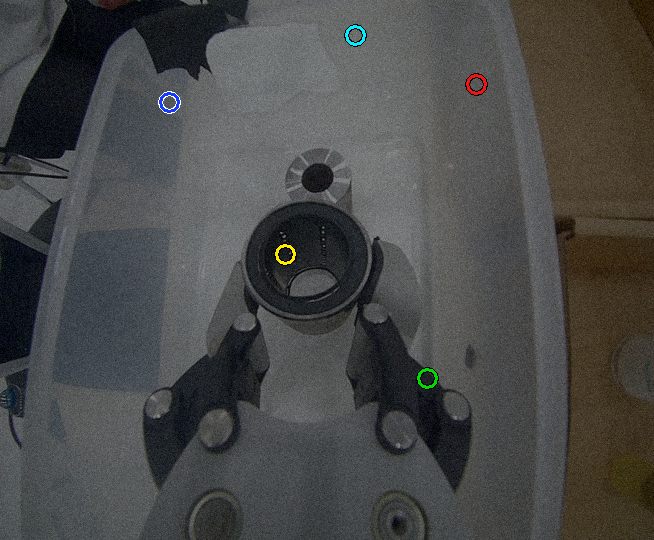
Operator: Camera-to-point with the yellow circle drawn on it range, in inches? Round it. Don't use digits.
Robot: Five inches.
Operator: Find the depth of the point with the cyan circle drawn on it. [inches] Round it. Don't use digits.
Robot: Five inches.
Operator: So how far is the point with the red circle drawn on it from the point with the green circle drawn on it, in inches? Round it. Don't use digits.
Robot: Five inches.
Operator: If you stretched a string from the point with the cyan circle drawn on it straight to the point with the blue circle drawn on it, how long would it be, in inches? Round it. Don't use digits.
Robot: Five inches.
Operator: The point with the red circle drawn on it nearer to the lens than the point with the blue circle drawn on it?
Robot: Yes.
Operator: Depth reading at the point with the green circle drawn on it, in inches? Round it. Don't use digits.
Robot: Three inches.
